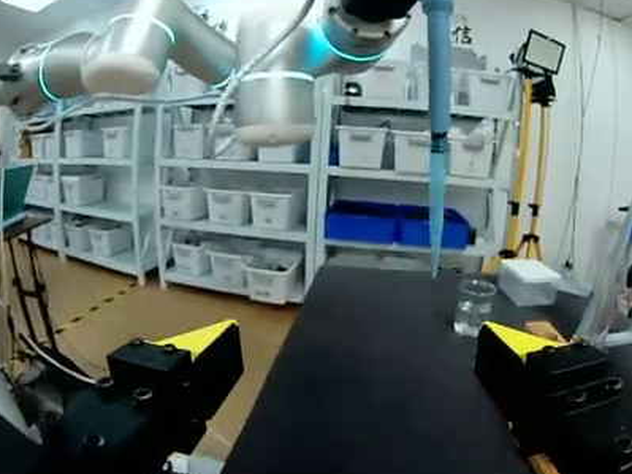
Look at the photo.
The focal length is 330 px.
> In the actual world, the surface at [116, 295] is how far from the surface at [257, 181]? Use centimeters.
about 141.2 centimeters
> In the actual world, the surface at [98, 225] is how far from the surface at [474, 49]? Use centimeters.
about 350.7 centimeters
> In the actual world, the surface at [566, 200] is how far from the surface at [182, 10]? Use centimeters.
about 279.9 centimeters
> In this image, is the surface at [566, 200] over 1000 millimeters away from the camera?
yep
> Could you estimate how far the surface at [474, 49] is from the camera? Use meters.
about 2.026 meters
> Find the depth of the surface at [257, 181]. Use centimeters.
about 251.7 centimeters
